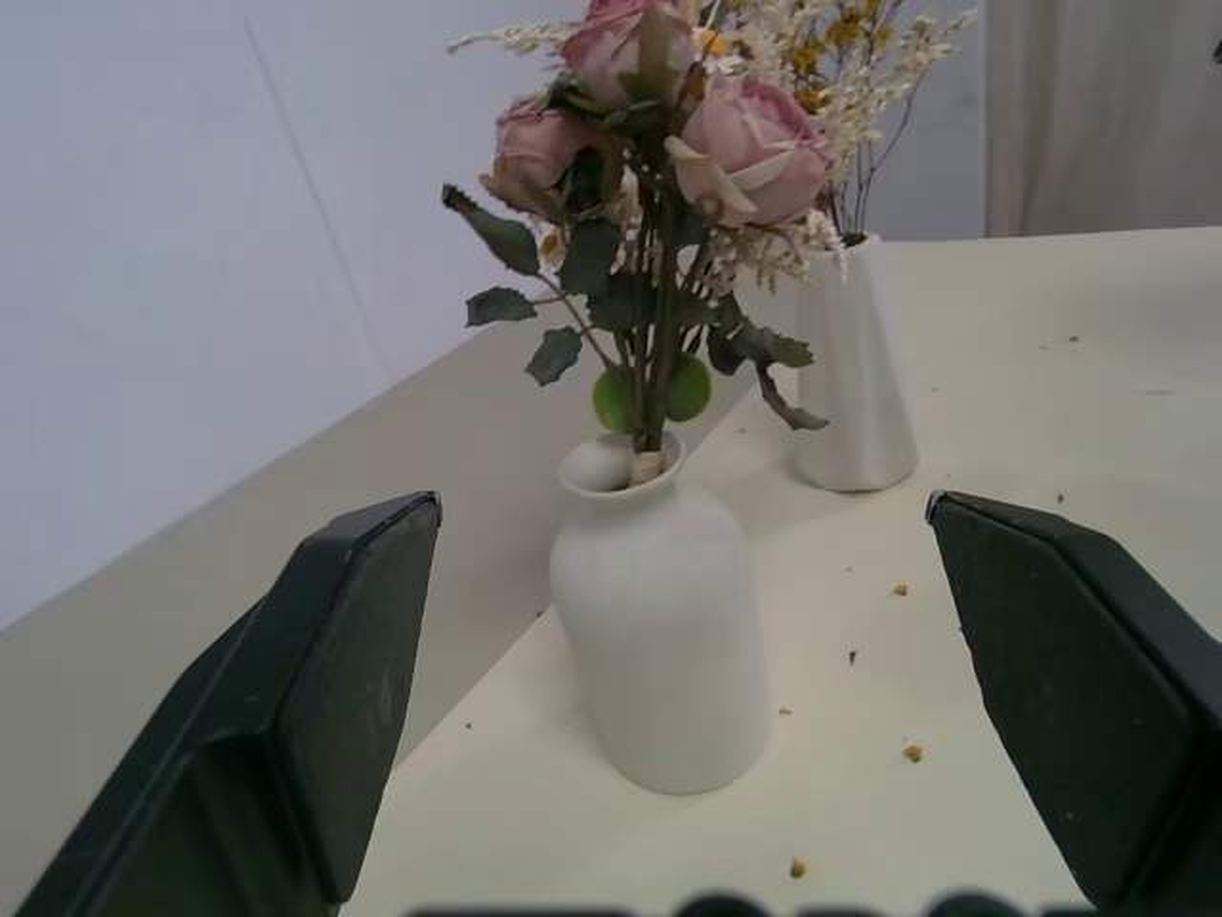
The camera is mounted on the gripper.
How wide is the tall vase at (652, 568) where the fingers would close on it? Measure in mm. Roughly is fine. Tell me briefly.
About 73 mm across.
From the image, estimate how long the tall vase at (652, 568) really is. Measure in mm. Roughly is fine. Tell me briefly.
Looks like 147 mm.
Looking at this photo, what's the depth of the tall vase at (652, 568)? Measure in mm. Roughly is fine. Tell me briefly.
263 mm from the camera.
